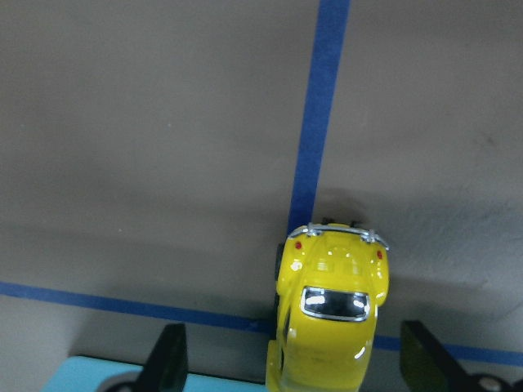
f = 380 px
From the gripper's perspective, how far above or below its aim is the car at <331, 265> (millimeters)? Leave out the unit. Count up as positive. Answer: 33
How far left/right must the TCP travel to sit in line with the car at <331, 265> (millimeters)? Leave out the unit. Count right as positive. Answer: 14
